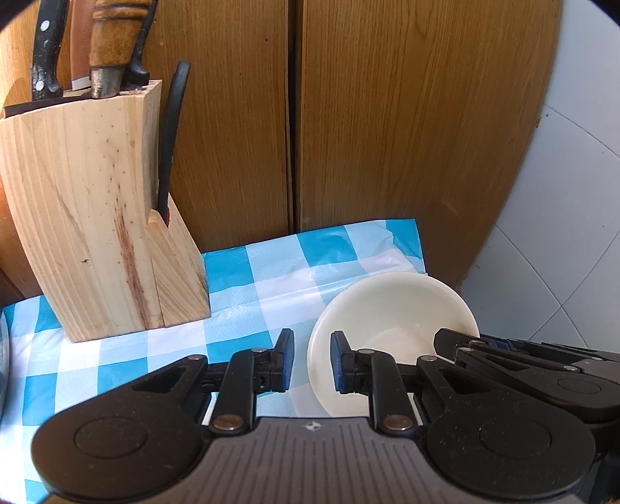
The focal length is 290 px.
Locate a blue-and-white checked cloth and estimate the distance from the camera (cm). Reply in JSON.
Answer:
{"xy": [240, 295], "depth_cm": 26.5}

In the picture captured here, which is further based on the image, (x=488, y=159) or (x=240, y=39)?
(x=488, y=159)

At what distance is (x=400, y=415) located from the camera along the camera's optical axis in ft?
0.206

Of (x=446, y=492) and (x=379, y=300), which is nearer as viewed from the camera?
(x=446, y=492)

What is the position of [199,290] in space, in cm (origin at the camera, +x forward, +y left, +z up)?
(23.8, 9.8, -1.8)

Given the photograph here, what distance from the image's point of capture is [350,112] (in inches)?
9.03

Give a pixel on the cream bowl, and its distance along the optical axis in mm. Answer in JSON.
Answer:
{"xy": [391, 310], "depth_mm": 194}

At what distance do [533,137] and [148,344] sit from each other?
56.9 centimetres

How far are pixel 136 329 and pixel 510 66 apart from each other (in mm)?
495

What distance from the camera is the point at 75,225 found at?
0.141 metres

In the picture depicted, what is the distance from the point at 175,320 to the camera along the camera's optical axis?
0.770 ft

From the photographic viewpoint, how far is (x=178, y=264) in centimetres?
20.1

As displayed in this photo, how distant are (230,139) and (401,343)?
0.212 meters

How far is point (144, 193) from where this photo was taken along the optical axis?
150 mm

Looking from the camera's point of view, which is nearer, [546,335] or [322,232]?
[322,232]

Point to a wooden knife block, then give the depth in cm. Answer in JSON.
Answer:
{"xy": [89, 217], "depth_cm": 14.3}

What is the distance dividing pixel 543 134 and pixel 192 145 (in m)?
0.472

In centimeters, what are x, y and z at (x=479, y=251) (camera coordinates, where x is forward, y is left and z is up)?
(50.2, -33.0, 3.4)

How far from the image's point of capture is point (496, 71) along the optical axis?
0.221 m

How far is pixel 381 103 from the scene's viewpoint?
0.756 ft
